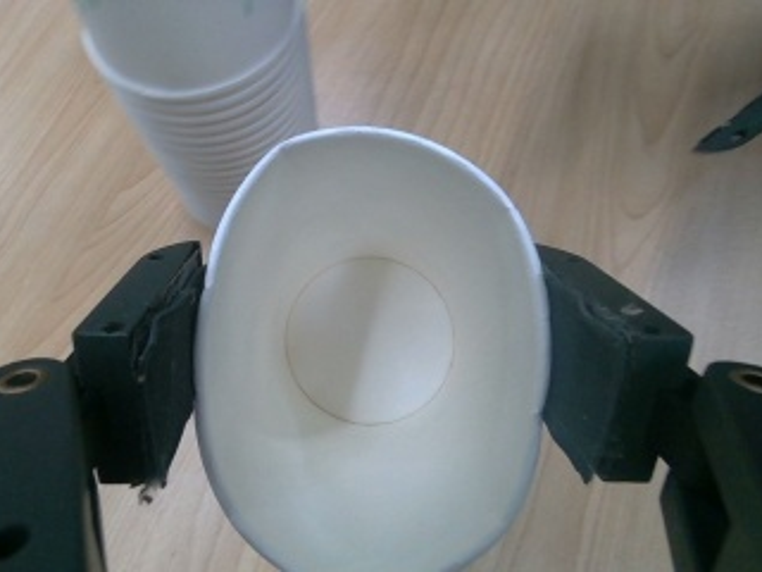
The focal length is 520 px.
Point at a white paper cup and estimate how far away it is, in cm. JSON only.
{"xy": [370, 346], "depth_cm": 12.9}
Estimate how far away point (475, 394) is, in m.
0.107
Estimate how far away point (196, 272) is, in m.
0.093
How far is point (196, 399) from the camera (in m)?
0.090
